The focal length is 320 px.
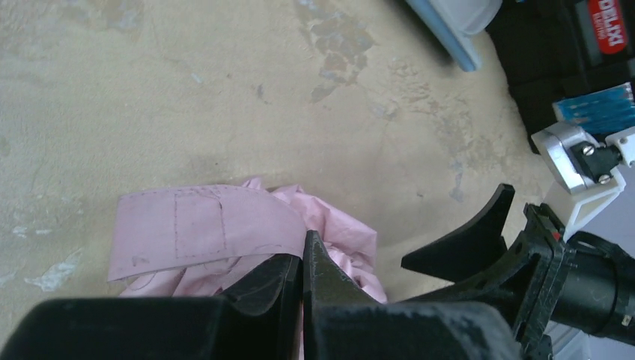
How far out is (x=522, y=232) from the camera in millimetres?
196

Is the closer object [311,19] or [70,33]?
[70,33]

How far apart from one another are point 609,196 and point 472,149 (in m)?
0.28

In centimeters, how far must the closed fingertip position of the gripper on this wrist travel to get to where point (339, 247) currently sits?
14.7

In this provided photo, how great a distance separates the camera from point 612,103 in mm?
436

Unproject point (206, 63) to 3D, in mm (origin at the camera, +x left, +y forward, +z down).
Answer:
(91, 254, -93)

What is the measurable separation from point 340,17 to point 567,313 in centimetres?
32.0

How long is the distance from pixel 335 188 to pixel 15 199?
0.774 feet

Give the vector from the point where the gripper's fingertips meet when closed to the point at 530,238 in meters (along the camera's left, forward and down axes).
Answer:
(-0.131, 0.042, 0.009)

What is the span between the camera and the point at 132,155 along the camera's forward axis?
0.730ft

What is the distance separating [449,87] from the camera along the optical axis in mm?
440

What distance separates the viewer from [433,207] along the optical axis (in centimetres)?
41.1

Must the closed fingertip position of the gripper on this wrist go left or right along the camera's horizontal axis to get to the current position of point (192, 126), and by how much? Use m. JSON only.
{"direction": "left", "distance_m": 0.091}

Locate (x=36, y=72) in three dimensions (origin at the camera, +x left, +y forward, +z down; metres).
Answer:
(0.174, 0.195, -0.066)

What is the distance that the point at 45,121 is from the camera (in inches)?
7.73

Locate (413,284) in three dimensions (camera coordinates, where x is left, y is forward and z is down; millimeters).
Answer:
(-109, 383, 123)

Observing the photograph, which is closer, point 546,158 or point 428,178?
point 546,158

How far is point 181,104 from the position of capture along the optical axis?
0.24 meters

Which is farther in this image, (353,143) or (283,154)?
(353,143)

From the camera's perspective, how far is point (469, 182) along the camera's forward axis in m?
0.46

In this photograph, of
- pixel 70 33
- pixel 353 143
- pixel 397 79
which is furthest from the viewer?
pixel 397 79

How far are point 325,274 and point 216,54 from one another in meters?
0.23

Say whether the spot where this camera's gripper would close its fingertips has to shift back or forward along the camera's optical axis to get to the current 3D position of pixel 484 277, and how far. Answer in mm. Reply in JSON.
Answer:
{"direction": "forward", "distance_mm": 59}

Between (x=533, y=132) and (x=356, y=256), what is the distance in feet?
1.48

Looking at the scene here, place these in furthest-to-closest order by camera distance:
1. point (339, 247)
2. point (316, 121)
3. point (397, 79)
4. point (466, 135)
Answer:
point (466, 135) → point (397, 79) → point (316, 121) → point (339, 247)

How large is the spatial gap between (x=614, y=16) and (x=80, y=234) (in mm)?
595

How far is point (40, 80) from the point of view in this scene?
196mm
